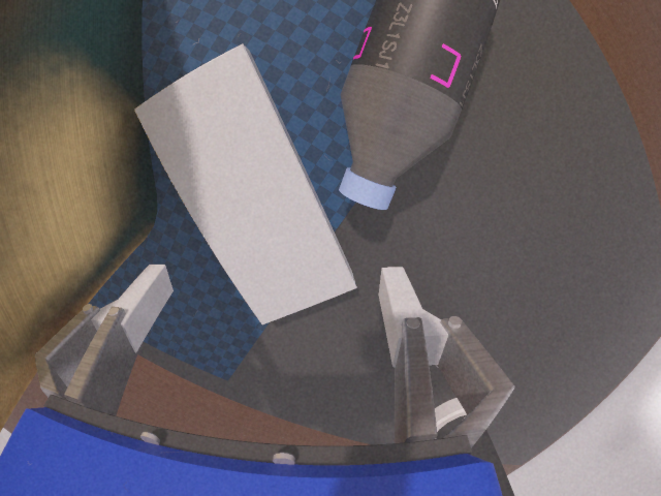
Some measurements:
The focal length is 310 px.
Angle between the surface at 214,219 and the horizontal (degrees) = 0
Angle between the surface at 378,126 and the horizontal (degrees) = 41
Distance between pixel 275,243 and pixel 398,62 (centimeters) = 12.5
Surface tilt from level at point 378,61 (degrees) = 47
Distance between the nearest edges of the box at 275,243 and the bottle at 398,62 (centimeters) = 1.5
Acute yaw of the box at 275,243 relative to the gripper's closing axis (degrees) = 67
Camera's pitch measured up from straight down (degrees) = 27
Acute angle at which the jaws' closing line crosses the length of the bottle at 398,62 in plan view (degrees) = 71
